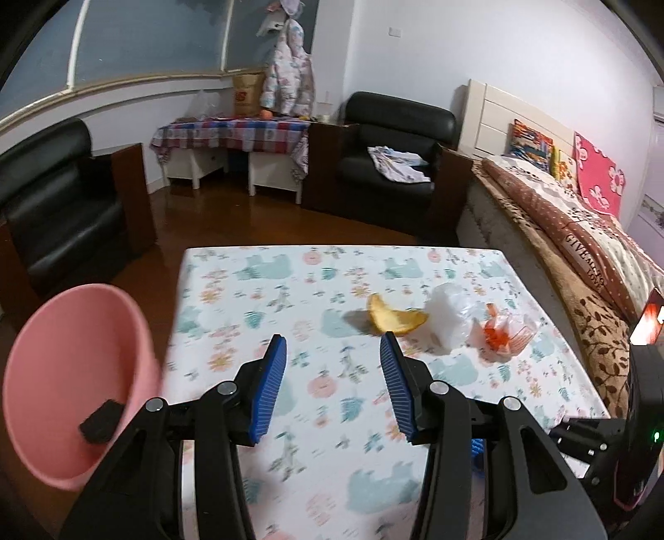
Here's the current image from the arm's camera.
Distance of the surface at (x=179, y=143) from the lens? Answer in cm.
145.9 centimetres
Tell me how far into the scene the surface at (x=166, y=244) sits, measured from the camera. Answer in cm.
112.3 centimetres
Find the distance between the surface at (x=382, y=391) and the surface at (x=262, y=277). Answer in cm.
18.3 centimetres
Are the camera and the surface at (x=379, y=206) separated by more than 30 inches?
yes
